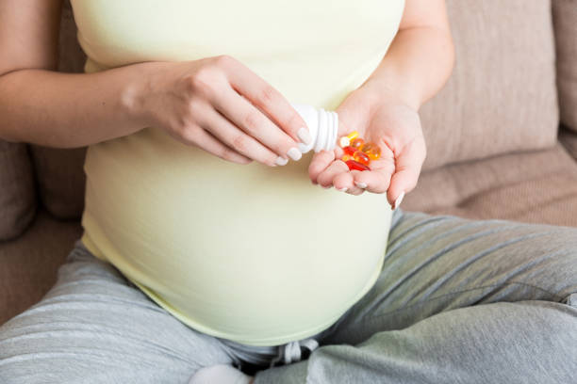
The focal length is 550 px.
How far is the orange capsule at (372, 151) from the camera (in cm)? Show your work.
Edge pixels: (364, 144), (379, 158)
Physical size ≈ 2.4 cm
Apparent size = √((379 − 364)² + (158 − 144)²) = 21 px
Depth = focal length × physical size ÷ apparent size = 550 × 2.4 ÷ 21 = 62.9 cm
